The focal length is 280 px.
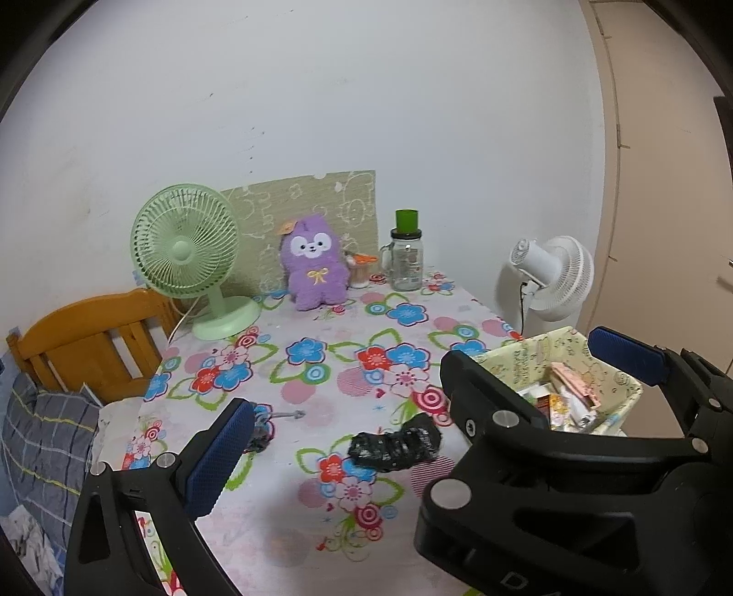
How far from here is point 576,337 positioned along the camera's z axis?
0.317 meters

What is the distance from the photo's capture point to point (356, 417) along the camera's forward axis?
0.357m

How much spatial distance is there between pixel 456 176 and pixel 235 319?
2.273 ft

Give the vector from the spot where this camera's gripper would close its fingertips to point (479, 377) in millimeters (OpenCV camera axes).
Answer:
(35, -17, -47)

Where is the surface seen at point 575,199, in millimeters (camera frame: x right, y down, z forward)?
(846, -498, 853)

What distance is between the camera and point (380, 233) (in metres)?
0.732

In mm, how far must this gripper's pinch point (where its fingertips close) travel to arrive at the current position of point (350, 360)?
332

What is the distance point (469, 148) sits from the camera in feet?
2.194

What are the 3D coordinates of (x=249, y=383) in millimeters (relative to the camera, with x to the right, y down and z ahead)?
(-194, 102, 422)

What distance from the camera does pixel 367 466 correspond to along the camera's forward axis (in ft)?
0.962

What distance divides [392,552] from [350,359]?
1.016 feet

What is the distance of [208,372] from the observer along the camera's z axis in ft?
1.458

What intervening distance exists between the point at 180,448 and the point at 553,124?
52.96 inches

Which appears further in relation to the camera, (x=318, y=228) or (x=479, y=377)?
(x=318, y=228)

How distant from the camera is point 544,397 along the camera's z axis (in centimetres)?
26.8

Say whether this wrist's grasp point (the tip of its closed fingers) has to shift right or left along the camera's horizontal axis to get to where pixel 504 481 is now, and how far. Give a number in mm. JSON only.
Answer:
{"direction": "right", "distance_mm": 29}

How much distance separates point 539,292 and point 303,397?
77.4 cm

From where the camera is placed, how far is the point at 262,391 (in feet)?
1.330

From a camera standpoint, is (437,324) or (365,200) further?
(365,200)

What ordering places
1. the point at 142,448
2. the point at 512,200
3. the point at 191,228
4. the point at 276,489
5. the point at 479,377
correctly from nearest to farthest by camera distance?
the point at 479,377
the point at 276,489
the point at 142,448
the point at 191,228
the point at 512,200

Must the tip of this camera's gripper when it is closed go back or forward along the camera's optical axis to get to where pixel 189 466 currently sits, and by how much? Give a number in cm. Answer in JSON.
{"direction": "back", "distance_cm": 6.5}

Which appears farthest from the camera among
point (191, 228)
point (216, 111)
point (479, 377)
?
point (216, 111)

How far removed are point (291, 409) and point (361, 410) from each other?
9.8 centimetres

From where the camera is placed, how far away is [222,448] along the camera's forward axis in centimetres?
8.2

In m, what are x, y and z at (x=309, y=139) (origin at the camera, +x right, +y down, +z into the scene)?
(-0.142, -0.429, 0.560)

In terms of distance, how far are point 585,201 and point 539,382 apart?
3.462ft

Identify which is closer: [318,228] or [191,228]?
[191,228]
